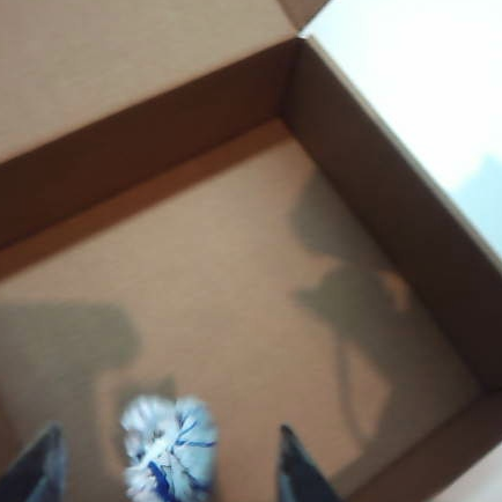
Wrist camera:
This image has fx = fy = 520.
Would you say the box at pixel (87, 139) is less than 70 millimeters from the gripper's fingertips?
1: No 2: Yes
1

